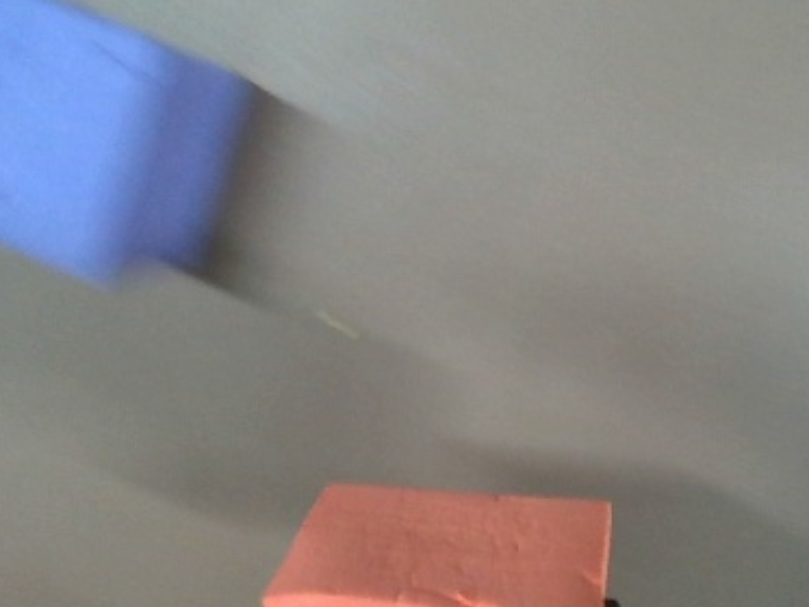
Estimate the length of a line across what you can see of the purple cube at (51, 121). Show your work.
True size ~ 5.8 cm
Opposite edges: (1, 244), (95, 15)
Size in pixels = sqrt((95 - 1)**2 + (244 - 15)**2) = 248 px
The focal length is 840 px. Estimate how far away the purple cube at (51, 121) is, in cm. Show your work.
Depth = focal length * true size / size in pixels = 840 * 5.8 / 248 = 19.6 cm
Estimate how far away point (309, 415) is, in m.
0.264
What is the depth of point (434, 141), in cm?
24.4
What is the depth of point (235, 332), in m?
0.259
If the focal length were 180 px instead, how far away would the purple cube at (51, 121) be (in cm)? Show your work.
Depth = focal length * true size / size in pixels = 180 * 5.8 / 248 = 4.2 cm
